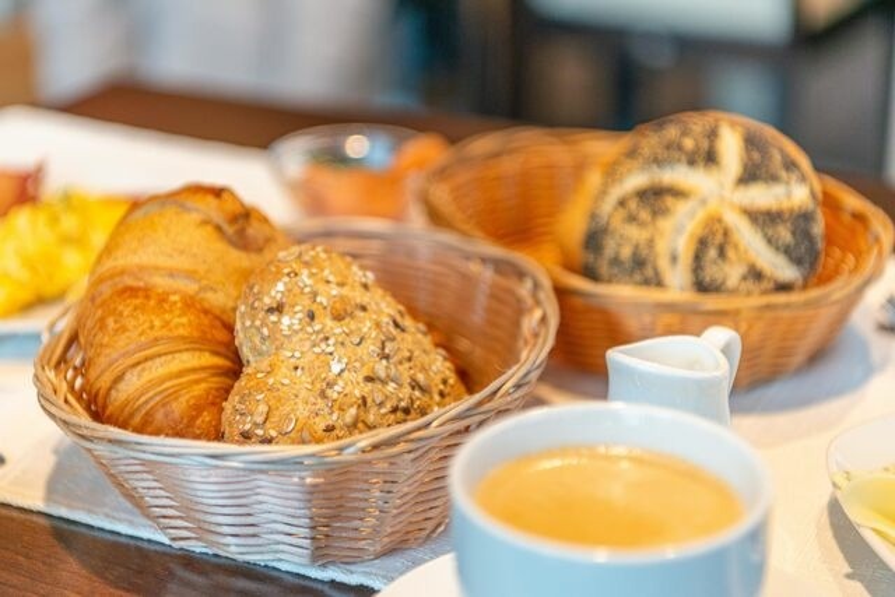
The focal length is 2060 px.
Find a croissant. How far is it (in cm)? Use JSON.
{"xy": [171, 312], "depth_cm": 86.2}
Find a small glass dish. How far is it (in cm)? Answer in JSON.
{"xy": [353, 168], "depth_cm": 120.8}
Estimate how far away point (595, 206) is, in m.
1.018
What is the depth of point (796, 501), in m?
0.868
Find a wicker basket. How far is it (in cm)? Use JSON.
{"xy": [354, 469], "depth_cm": 78.9}
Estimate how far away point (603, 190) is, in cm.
102.0
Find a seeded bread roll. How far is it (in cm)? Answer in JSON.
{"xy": [699, 210], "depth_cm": 98.0}
